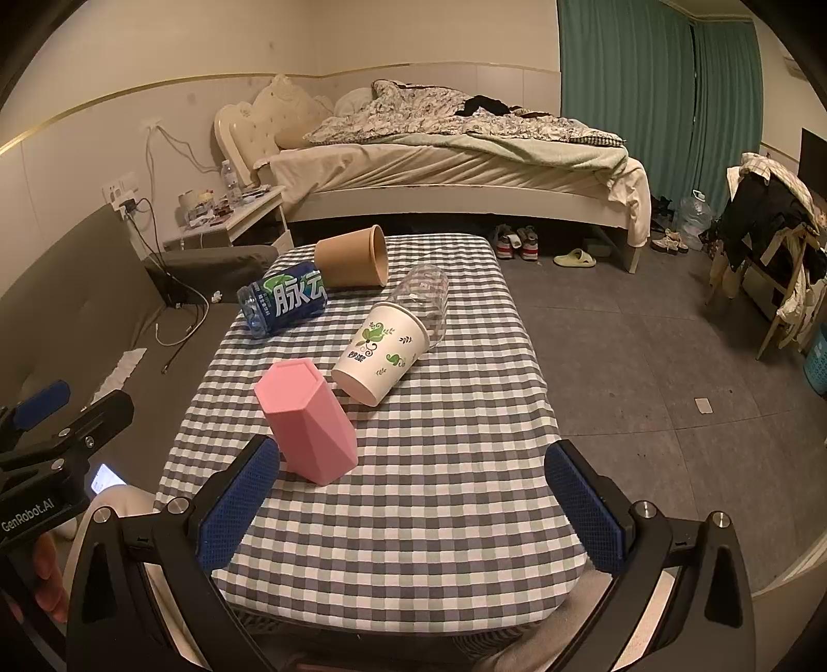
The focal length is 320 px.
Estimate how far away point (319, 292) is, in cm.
39.1
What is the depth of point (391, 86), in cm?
147.3
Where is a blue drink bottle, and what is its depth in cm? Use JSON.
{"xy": [285, 303], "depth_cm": 37.1}
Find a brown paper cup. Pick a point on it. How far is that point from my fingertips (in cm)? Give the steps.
Where the fingertips would meet: pixel (415, 435), depth ≈ 12.9 cm
Brown paper cup: pixel (352, 256), depth ≈ 40.4 cm
Ahead = object depth - fingertip depth = 40.4 - 12.9 = 27.5 cm
Right of the fingertips ≈ -8.1 cm
Down from the fingertips ≈ -15.6 cm
Total distance = √(ahead² + right² + down²) = √(27.5² + (-8.1)² + (-15.6)²) = 32.6 cm
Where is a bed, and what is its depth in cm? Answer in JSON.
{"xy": [440, 171], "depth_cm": 125.8}
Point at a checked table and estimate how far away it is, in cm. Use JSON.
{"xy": [424, 491], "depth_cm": 23.9}
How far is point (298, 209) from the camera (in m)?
1.411
